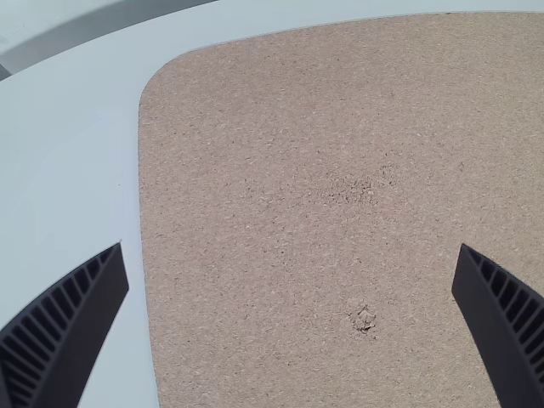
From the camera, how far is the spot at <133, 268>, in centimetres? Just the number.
26
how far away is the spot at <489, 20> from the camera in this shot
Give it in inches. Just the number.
11
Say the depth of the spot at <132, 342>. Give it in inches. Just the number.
10
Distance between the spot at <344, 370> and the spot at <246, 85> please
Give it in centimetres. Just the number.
18
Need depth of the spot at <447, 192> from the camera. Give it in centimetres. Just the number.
25
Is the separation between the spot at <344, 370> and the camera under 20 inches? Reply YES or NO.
YES.
